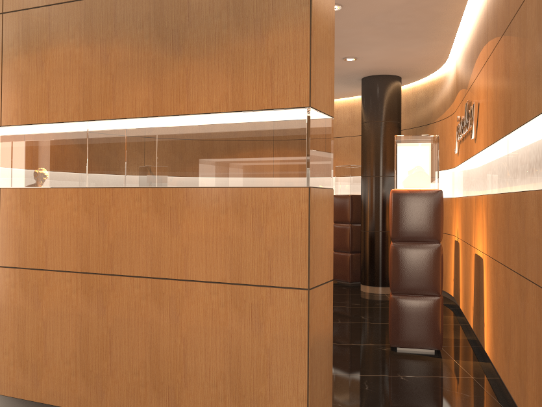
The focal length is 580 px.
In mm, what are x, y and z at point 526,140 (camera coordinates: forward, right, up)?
(3446, 1519, 374)

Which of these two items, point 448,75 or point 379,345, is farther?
point 448,75

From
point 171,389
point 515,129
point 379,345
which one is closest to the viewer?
point 171,389

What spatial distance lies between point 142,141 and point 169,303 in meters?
0.94

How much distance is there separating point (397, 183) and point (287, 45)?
275 centimetres

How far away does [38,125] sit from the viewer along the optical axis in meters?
3.62

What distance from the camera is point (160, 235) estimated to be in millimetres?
3256

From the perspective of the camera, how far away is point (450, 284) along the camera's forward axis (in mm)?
8088

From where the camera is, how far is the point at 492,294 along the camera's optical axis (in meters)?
4.62

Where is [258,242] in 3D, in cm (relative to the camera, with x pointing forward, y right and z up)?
(302, -6, -21)

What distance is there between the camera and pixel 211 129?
3.13m

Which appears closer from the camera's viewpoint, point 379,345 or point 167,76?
point 167,76

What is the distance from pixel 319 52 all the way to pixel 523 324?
2.03m

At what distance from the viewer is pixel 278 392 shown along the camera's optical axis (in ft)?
9.76

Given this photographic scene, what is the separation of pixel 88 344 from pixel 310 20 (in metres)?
2.26

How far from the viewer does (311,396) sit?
2940mm

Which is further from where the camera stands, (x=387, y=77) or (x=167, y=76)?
(x=387, y=77)

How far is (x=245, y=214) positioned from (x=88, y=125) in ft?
3.88

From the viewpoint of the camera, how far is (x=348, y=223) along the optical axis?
31.7 ft

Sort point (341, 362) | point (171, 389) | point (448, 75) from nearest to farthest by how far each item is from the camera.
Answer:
1. point (171, 389)
2. point (341, 362)
3. point (448, 75)

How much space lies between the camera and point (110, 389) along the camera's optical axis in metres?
3.39

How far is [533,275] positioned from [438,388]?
1474 mm

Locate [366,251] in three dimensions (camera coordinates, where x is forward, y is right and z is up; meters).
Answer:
(8.85, 1.46, -0.73)
